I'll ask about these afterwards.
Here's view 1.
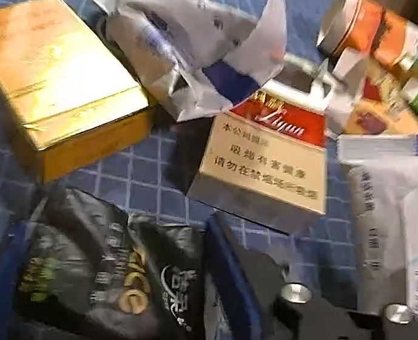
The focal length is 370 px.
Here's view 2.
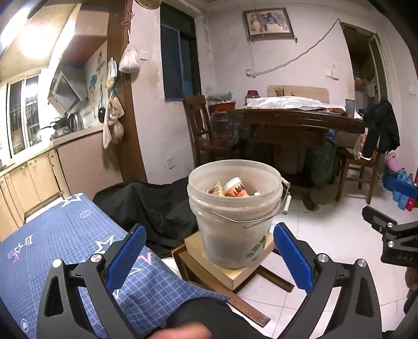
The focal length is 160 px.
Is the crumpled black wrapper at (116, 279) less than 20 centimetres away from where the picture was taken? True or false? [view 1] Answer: true
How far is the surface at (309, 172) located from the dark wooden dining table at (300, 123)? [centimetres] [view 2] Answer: I get 79.6 centimetres.
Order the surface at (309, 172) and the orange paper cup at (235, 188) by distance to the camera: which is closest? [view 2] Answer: The orange paper cup at (235, 188), it seems.
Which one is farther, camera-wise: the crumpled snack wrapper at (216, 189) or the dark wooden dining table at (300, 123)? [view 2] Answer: The dark wooden dining table, by depth.
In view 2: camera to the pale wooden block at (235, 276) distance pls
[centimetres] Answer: Somewhere near 38.6 centimetres.
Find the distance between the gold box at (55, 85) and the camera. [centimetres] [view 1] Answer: 13.3 centimetres.
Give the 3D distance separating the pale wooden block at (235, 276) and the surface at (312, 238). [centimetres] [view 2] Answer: About 69.6 centimetres, straight-line.
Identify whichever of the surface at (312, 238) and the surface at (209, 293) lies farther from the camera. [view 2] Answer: Looks like the surface at (312, 238).
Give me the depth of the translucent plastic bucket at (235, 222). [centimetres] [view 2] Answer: Depth: 30.7 centimetres.
